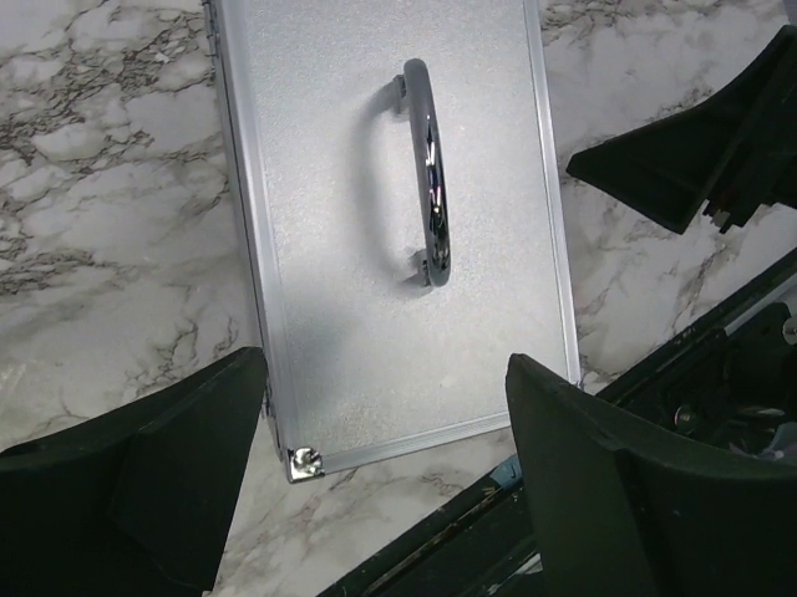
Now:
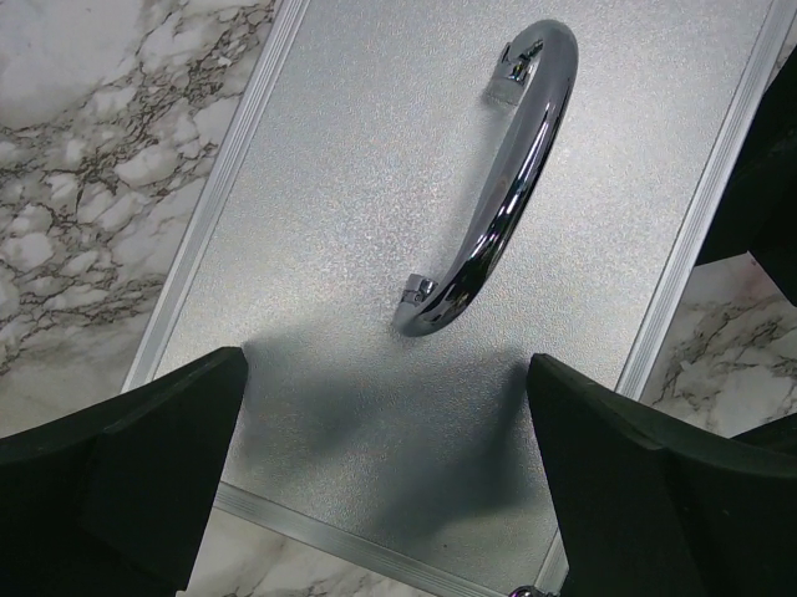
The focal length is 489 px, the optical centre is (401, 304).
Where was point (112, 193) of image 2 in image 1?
[27, 163]
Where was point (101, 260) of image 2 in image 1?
[8, 229]
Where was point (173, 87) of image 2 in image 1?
[105, 71]
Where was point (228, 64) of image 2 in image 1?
[165, 60]
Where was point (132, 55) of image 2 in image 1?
[61, 30]
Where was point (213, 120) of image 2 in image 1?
[146, 110]
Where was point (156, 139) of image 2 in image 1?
[82, 118]
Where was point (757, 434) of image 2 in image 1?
moved
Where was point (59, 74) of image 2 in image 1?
out of view
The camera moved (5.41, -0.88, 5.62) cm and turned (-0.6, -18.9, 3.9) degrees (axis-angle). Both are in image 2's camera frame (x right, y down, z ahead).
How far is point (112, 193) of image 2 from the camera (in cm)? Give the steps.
Match in image 1: (27, 163)
Lens distortion: small
Without the rotation = (27, 163) rotated by (0.6, 18.9, -3.9) degrees = (230, 198)
Shift in x = 230 - 112 = 118 px
Pixels from centre = 230 - 401 = -171 px
Depth = (focal length * move right - pixels from centre * move ahead) / shift = (489 * 5.41 - (-171) * 5.62) / 118 = (2645.49 - (-961.02)) / 118 = 3606.51 / 118 = 30.6 cm
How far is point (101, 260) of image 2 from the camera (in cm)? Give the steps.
Match in image 1: (8, 229)
Lens distortion: small
Without the rotation = (8, 229) rotated by (0.6, 18.9, -3.9) degrees = (220, 255)
Shift in x = 220 - 101 = 119 px
Pixels from centre = 220 - 401 = -181 px
Depth = (focal length * move right - pixels from centre * move ahead) / shift = (489 * 5.41 - (-181) * 5.62) / 119 = (2645.49 - (-1017.22)) / 119 = 3662.71 / 119 = 30.8 cm
